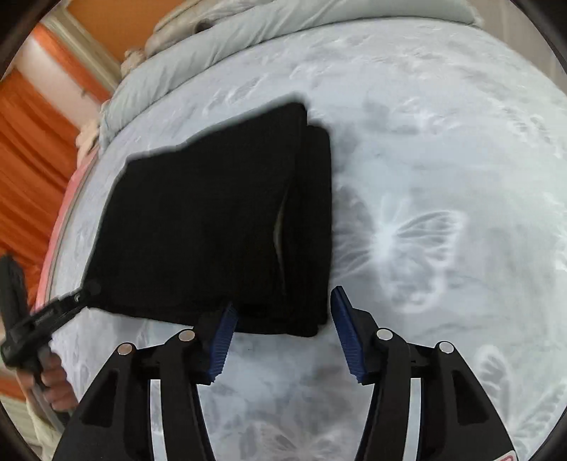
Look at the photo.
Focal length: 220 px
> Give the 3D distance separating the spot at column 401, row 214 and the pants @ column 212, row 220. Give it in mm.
145 mm
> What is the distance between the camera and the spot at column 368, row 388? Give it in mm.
106 mm
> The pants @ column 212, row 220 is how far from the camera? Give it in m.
0.171 m
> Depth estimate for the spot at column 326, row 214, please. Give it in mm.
157 mm
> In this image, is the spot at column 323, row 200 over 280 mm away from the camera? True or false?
false
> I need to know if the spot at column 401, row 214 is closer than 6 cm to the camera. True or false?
false
